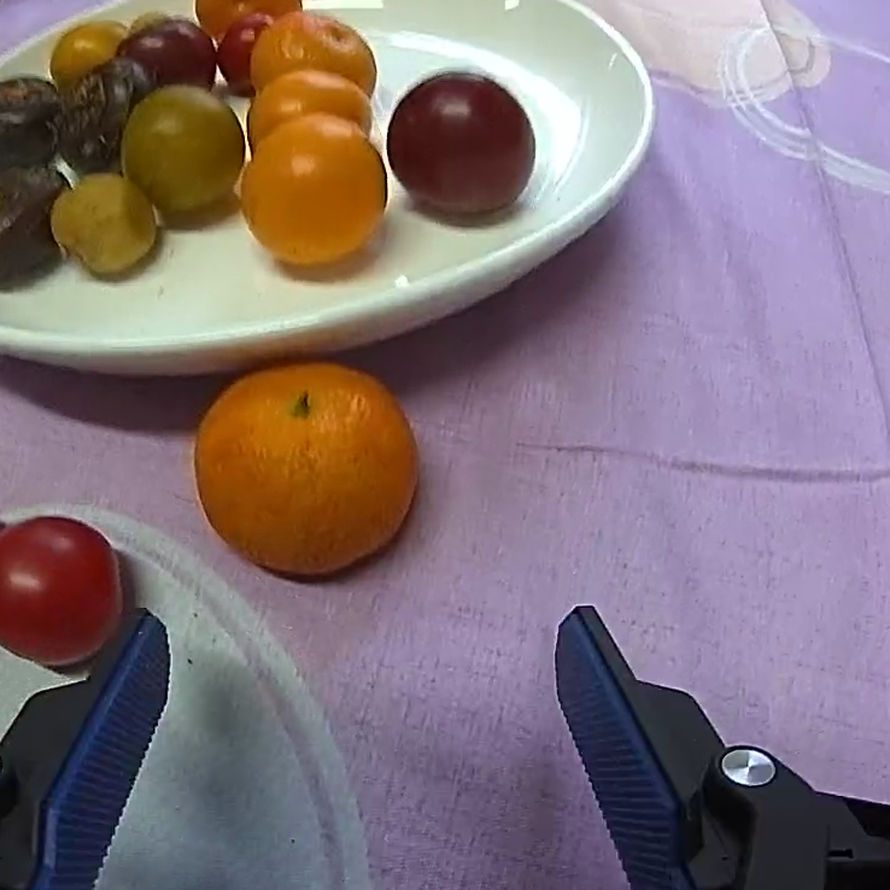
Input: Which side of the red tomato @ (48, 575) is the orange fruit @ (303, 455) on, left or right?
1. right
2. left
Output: 1
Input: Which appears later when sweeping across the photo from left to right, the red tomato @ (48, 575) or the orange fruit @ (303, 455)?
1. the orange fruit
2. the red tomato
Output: 1
